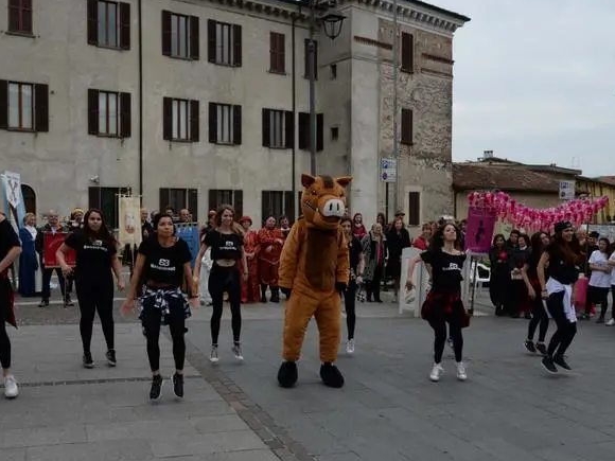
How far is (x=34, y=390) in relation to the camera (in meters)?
7.14

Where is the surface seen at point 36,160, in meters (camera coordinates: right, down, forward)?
(-9.73, -2.52, 25.98)

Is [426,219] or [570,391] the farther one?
[426,219]

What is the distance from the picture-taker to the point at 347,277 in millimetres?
8054

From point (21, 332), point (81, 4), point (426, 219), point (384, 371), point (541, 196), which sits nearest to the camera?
point (384, 371)

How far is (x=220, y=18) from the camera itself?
30.9 meters

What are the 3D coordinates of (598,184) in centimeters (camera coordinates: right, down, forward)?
(2766, -432, 7149)

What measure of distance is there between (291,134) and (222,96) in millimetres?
3893

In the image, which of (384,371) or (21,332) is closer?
(384,371)

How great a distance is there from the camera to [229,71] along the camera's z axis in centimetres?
3117

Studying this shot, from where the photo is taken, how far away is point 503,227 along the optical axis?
25.4 meters

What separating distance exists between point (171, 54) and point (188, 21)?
5.54ft

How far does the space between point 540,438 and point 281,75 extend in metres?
28.4

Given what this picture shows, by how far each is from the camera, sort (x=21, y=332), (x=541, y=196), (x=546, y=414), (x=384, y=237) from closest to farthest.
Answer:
(x=546, y=414) → (x=21, y=332) → (x=384, y=237) → (x=541, y=196)

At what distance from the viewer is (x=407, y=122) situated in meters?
36.0

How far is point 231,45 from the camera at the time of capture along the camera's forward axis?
3123 cm

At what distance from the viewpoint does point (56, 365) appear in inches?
332

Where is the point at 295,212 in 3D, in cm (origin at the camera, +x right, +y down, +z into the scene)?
(-57, -82, 3366)

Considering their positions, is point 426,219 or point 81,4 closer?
point 81,4

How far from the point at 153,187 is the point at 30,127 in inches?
206

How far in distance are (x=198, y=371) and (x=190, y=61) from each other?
23564mm

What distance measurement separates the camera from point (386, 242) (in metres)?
17.5

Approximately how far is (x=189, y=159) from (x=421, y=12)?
14133mm
